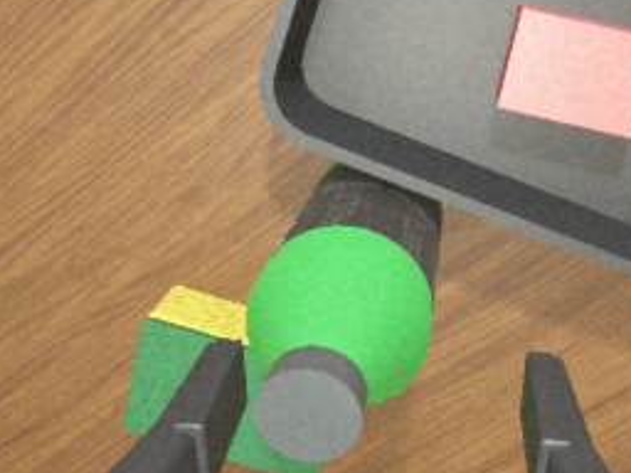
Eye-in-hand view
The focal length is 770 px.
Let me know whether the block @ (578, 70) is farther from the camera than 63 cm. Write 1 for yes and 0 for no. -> 0
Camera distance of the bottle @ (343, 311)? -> I'd say 23.1 cm.
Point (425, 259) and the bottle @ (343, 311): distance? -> Close to 5.4 cm.
